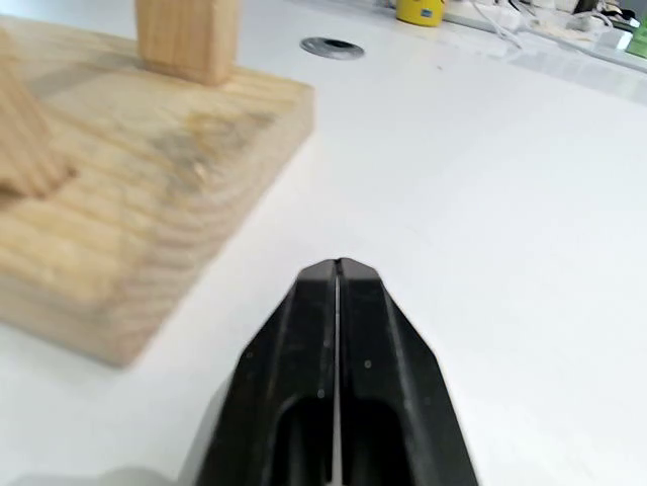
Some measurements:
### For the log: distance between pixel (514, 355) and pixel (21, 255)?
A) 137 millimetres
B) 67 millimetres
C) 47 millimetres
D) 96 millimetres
A) 137 millimetres

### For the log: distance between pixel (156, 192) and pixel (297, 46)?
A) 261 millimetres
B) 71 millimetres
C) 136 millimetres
A) 261 millimetres

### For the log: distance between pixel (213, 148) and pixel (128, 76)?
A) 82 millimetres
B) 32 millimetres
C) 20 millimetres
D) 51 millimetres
A) 82 millimetres

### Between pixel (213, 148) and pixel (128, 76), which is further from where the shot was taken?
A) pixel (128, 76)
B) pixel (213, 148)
A) pixel (128, 76)

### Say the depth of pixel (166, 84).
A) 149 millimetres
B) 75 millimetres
A) 149 millimetres

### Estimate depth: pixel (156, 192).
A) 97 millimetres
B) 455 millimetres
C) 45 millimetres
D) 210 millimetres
A) 97 millimetres

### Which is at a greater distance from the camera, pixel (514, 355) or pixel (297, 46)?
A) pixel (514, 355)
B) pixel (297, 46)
B) pixel (297, 46)

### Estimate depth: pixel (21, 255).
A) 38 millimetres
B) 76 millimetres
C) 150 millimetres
B) 76 millimetres

